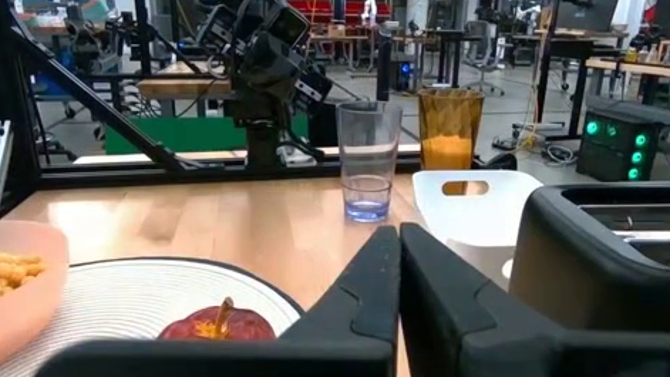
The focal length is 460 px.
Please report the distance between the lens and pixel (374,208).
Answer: ~62.4 centimeters
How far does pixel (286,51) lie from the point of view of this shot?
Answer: ~58.5 centimeters
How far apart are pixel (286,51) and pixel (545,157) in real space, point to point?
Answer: ~415.2 centimeters
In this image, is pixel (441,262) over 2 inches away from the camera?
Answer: Yes
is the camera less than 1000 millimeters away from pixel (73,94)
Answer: Yes
